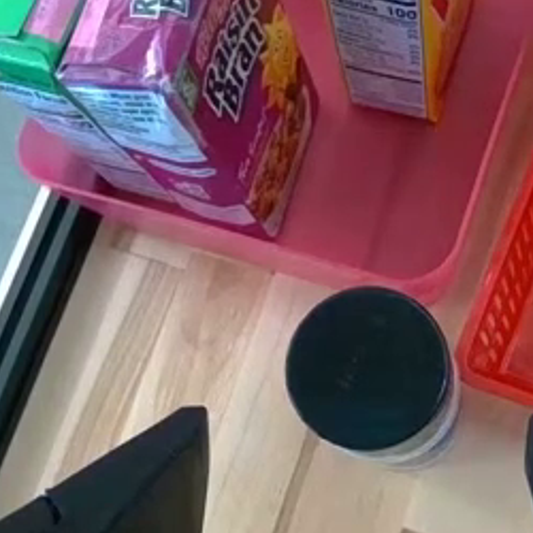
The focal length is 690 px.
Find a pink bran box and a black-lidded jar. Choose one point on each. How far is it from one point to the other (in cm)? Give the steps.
Pink bran box: at (199, 67), depth ≈ 21.7 cm
Black-lidded jar: at (369, 374), depth ≈ 18.2 cm
Offset across the image ≈ 10.7 cm
Depth offset = 21.7 - 18.2 = 3.5 cm
Total distance = √(offset across the image² + depth offset²) = √(10.7² + 3.5²) = 11.3 cm
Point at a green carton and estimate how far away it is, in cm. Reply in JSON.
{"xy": [24, 24], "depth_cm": 21.8}
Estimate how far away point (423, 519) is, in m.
0.28
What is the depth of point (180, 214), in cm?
31.9
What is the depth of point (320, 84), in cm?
33.3
